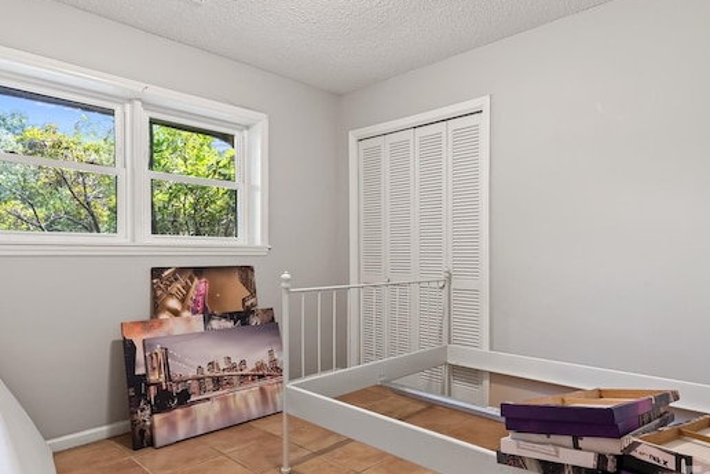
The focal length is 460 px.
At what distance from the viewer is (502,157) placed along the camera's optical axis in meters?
2.95

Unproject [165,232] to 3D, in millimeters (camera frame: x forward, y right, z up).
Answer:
(3179, -1270, 28)

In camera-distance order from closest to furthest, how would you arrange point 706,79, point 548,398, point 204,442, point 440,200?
point 548,398, point 706,79, point 204,442, point 440,200

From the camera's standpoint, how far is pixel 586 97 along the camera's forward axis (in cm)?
258

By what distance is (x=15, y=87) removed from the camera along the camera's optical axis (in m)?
2.68

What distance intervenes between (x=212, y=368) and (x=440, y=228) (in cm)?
182

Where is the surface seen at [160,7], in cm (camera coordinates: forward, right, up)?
(270, -109, 129)

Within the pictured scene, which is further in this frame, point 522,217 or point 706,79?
point 522,217

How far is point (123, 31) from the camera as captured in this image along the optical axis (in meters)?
2.91

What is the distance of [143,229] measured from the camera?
3012 millimetres

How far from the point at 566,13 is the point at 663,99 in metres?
0.78

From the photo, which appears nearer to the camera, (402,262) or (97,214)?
(97,214)

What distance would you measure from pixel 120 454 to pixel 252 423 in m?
0.75

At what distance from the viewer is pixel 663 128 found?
228 cm

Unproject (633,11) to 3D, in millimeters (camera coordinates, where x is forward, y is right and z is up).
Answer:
(2399, 1502, 1209)

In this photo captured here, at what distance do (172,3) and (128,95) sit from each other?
652 millimetres

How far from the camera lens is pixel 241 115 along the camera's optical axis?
343 cm

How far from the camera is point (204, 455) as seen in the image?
2.50 metres

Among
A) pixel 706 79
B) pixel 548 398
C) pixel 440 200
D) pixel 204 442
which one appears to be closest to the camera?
pixel 548 398

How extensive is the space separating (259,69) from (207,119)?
1.84 feet

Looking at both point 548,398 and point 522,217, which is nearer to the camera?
point 548,398

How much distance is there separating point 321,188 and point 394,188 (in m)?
0.68

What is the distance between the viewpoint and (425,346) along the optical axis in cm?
334
